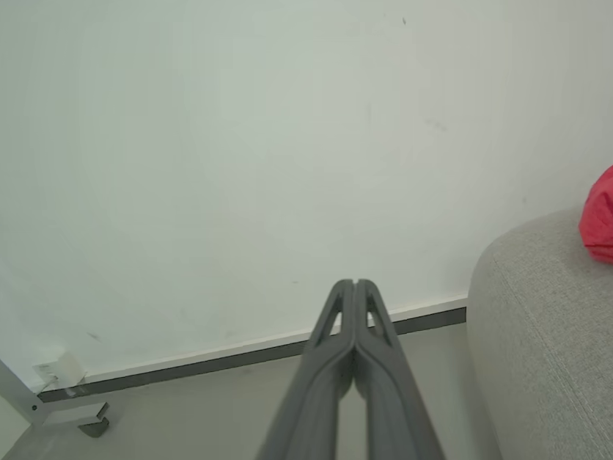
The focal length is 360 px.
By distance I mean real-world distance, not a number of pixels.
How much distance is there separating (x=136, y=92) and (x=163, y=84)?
5.2cm

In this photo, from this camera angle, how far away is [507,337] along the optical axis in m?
0.309

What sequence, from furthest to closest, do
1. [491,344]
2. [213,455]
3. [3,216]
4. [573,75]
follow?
[3,216] → [213,455] → [573,75] → [491,344]

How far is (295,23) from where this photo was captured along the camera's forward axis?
22.73 inches

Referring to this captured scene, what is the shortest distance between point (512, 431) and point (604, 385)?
0.110 metres

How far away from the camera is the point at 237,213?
73.0 centimetres

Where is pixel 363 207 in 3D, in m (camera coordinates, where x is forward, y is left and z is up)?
(0.680, -0.107, 0.043)

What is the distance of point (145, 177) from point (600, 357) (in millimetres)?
745

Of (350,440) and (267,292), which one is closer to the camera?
(350,440)

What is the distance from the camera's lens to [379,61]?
0.575 m

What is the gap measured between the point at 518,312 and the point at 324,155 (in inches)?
17.12

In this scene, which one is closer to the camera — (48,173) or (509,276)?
(509,276)

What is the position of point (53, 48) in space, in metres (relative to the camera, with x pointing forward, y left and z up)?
(0.659, 0.409, 0.292)

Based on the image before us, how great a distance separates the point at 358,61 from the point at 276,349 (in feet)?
2.101

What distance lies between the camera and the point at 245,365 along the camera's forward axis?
90.5 cm

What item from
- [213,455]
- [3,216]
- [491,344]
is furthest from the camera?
[3,216]

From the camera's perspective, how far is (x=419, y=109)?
1.938ft

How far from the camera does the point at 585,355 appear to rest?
22.6 centimetres

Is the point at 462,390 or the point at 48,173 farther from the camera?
the point at 48,173

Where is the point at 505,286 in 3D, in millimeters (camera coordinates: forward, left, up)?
(346, -206, -57)

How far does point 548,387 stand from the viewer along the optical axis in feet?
0.785

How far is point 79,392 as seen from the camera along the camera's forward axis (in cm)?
100.5

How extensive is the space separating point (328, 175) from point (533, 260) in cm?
40.3
